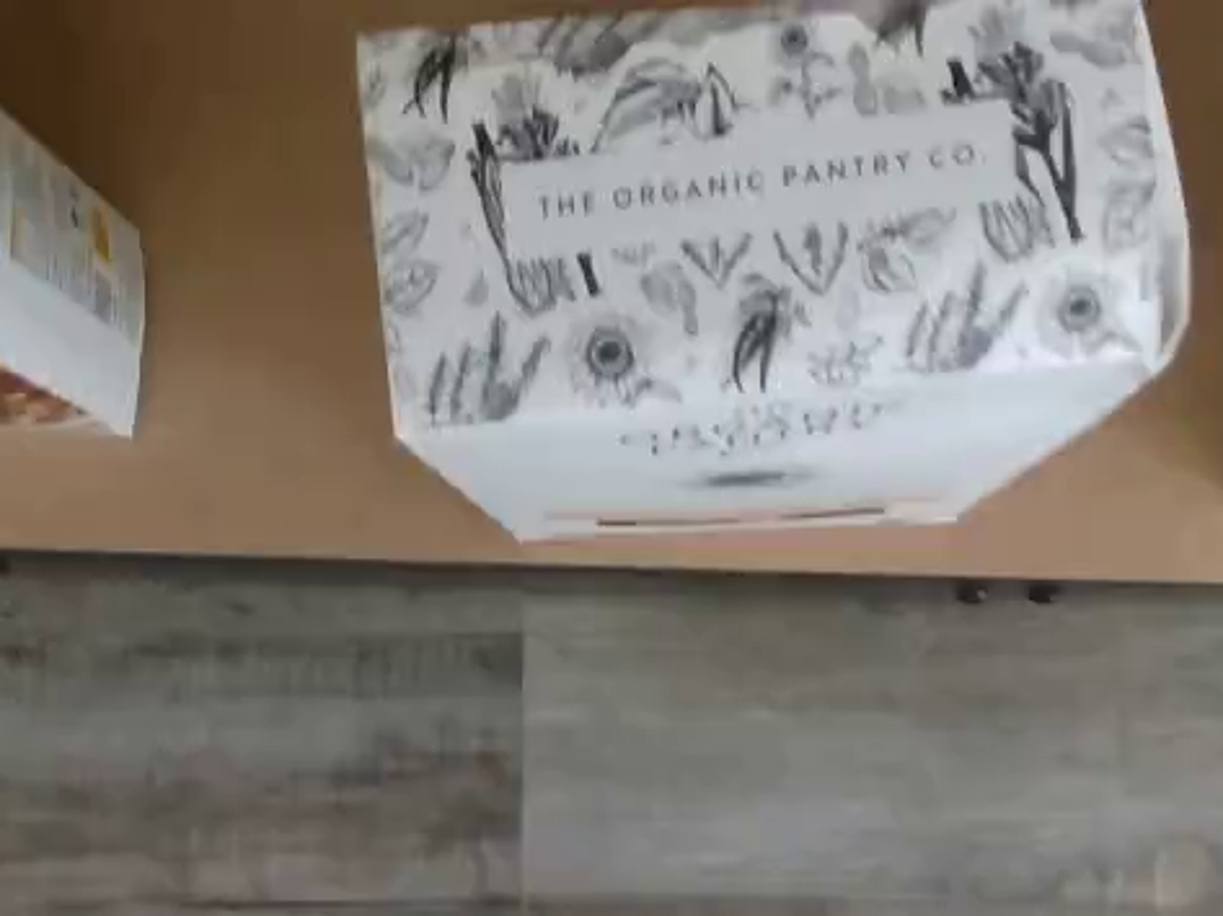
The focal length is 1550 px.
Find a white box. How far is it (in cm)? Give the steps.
Location: (727, 270)
Edge pixels: (381, 293), (1189, 242)
Apparent size = sqrt((1189 - 381)**2 + (293 - 242)**2) = 810 px
Physical size ~ 12.3 cm
Depth = focal length * physical size / apparent size = 1550 * 12.3 / 810 = 23.5 cm
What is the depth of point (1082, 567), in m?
0.42
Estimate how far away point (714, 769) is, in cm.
49.4
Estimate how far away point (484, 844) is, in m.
0.50
